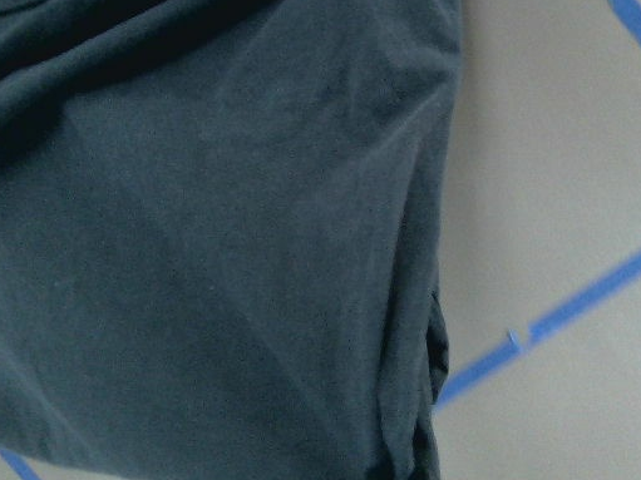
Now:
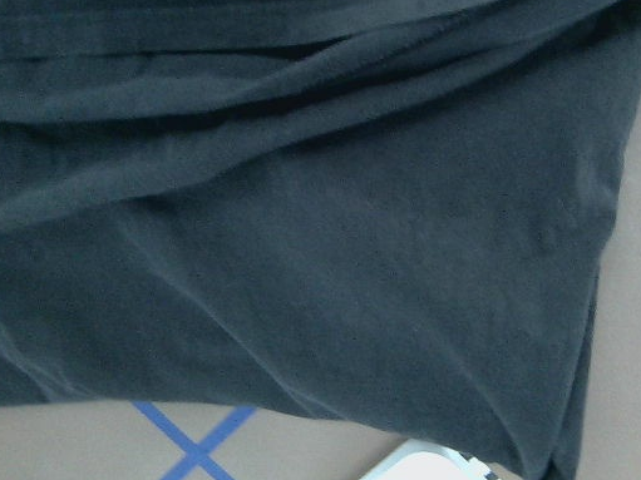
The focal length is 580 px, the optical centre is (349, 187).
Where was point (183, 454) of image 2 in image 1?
out of view
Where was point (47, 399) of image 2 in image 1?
out of view
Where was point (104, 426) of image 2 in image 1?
out of view
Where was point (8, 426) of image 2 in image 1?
out of view
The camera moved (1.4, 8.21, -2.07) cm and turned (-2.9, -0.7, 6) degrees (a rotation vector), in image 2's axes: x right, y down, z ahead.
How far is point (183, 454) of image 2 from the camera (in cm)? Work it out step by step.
Match in image 1: out of view, so can't triangulate
Depth by eye ≈ 36.2 cm
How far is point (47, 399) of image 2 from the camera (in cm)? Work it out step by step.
Match in image 1: out of view, so can't triangulate
Depth by eye ≈ 35.8 cm
